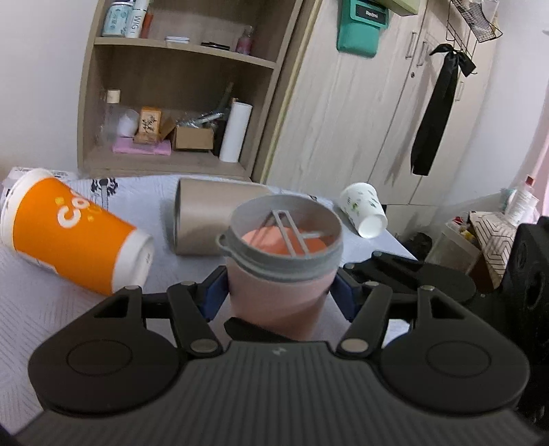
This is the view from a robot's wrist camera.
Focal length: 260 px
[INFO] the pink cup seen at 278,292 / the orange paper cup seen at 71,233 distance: 0.153m
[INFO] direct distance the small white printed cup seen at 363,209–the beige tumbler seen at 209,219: 0.258m
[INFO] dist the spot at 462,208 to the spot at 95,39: 1.666m
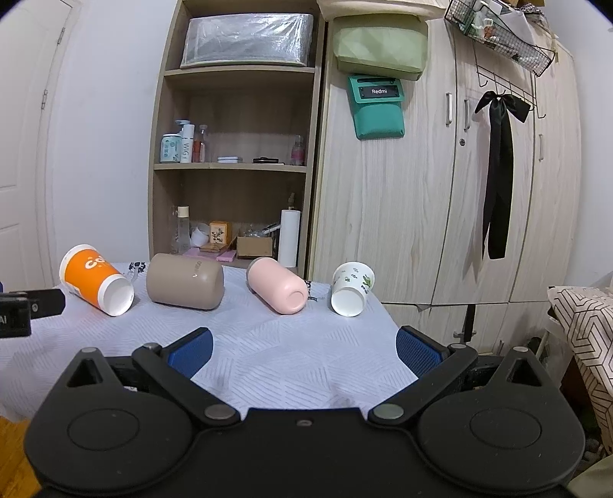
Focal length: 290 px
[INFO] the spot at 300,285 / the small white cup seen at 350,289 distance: 0.075m
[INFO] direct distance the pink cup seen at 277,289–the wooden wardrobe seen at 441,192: 0.581m
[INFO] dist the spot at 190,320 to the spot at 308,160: 0.555m
